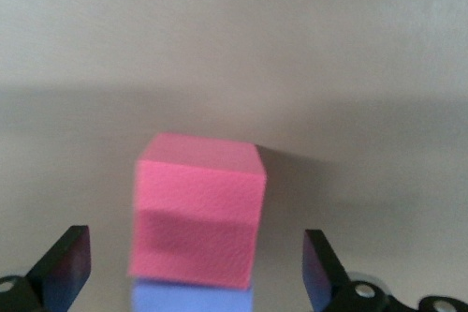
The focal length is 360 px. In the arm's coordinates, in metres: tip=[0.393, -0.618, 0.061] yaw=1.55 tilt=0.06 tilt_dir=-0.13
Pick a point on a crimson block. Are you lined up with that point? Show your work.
Crimson block: pixel (197, 209)
Where the gripper would land: (198, 241)
Offset right in the image ≈ 0.001 m
Offset up in the image ≈ 0.016 m
Image right, in the arm's axes = (cos(yaw), sin(yaw)) = (cos(1.55), sin(1.55)) = (0.021, 1.000)
Image up, in the arm's axes = (-sin(yaw), cos(yaw)) = (-1.000, 0.021)
Move = offset right · image right + offset up · image up = 0.001 · (0.021, 1.000) + 0.016 · (-1.000, 0.021) = (-0.016, 0.001) m
Goal = tip + move = (0.393, -0.618) + (-0.016, 0.001) = (0.377, -0.617) m
Length of the move = √((-0.016)² + 0.001²) = 0.016 m
Lined up (within 0.02 m)? 0.016 < 0.02, so yes
